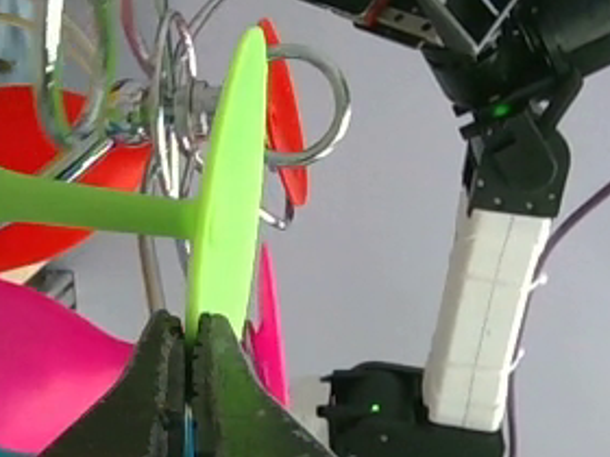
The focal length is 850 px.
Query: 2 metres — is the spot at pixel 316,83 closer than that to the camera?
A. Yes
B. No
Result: A
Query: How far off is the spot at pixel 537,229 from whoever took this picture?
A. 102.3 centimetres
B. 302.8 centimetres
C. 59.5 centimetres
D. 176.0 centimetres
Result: C
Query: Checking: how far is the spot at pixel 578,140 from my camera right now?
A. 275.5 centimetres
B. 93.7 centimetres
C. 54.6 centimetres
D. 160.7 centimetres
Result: B
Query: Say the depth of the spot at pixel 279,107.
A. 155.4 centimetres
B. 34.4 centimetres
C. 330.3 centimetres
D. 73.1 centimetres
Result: B
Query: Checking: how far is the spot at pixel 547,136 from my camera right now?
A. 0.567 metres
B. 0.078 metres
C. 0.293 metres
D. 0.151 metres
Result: A
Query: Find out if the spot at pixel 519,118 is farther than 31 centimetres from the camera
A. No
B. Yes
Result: B
